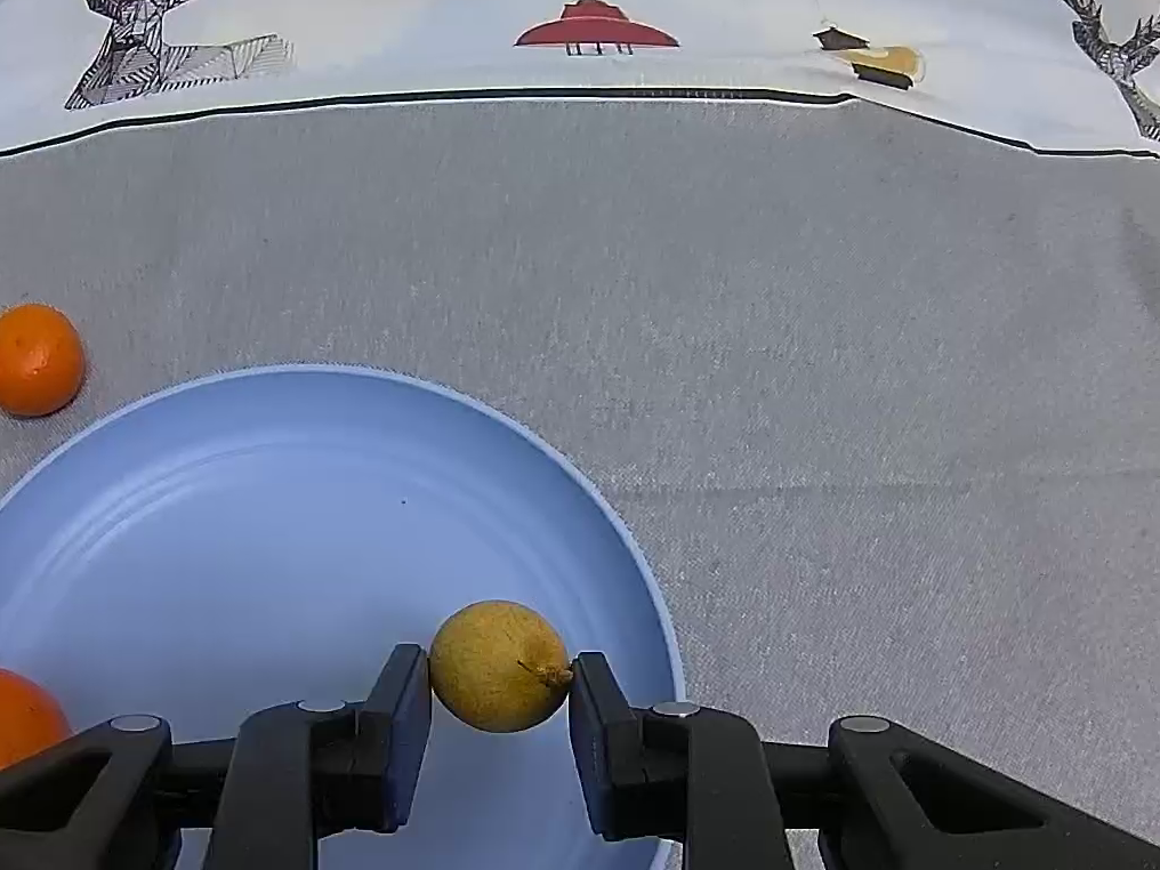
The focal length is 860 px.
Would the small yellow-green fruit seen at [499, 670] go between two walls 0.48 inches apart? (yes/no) No
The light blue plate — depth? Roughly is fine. ~9 inches
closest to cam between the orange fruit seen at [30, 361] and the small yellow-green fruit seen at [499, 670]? The small yellow-green fruit
